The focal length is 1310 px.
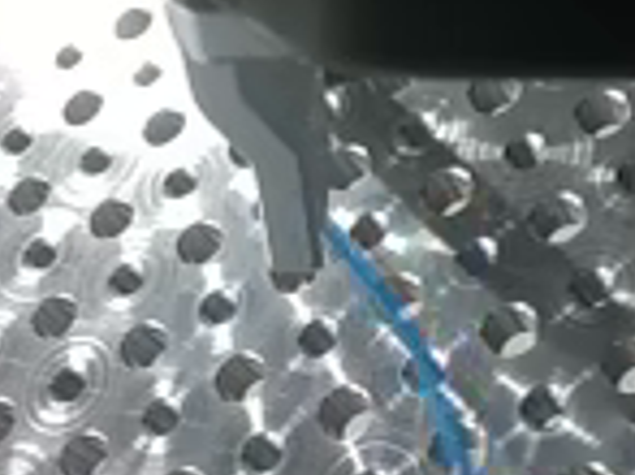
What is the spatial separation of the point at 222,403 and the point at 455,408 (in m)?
0.04

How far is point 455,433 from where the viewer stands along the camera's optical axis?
19.3cm

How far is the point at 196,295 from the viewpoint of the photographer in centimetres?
22.4

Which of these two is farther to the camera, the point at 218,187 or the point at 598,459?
the point at 218,187

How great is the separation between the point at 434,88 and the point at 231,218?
0.04m

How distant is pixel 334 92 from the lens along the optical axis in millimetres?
232

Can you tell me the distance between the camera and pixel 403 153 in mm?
221

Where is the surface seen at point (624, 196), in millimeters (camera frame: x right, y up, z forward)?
(47, 6, 199)

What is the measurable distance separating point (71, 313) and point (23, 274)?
0.01m

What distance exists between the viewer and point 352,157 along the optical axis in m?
0.23

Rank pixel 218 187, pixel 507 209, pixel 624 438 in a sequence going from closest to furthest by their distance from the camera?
pixel 624 438 → pixel 507 209 → pixel 218 187

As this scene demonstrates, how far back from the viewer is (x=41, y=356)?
0.759ft

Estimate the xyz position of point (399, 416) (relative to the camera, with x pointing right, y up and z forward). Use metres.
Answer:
(0.012, -0.027, 0.198)

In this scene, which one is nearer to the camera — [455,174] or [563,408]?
[563,408]

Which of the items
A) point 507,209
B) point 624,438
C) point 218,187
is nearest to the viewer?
point 624,438

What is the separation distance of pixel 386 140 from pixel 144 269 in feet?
0.16

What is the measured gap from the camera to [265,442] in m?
0.21

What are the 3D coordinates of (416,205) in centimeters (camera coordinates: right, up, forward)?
(1.6, 0.5, 21.4)

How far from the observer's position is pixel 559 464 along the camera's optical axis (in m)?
0.18

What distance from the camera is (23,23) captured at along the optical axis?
275 millimetres

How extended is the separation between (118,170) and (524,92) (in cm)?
7.7

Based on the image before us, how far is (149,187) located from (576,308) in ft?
0.28
